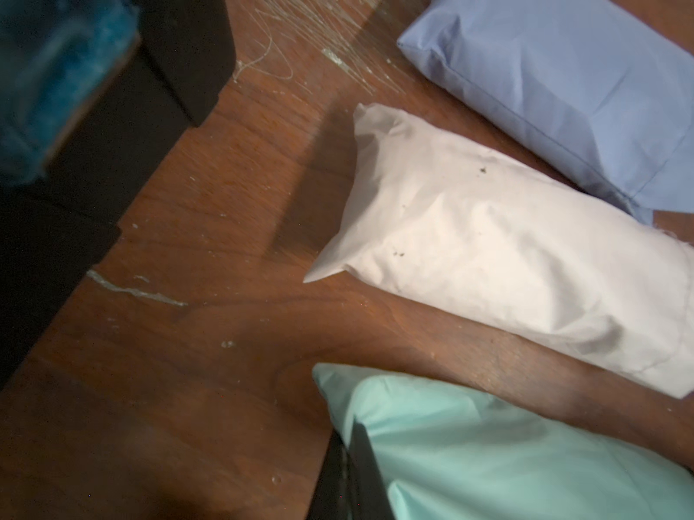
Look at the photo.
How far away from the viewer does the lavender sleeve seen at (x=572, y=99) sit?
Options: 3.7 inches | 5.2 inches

5.2 inches

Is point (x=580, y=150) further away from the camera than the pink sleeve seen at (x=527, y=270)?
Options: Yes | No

Yes

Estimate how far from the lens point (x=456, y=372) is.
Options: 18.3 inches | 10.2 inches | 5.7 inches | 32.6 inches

5.7 inches

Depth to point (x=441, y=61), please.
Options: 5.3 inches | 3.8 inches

5.3 inches

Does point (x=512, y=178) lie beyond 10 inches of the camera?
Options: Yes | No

No

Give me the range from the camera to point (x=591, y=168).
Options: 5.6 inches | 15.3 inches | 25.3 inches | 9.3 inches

5.6 inches

